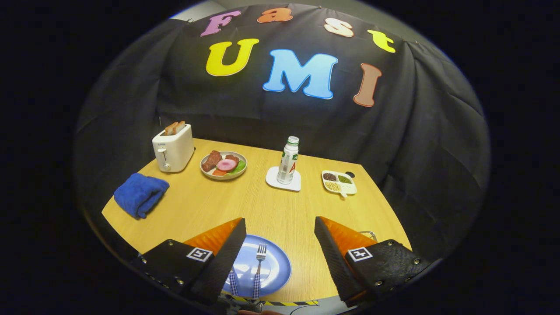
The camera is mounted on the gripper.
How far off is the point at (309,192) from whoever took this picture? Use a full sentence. From the lens, the point at (309,192) is about 18.6in away.
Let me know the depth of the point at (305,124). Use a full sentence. The distance from the camera to the point at (305,124) is 24.8in.
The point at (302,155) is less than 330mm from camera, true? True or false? false
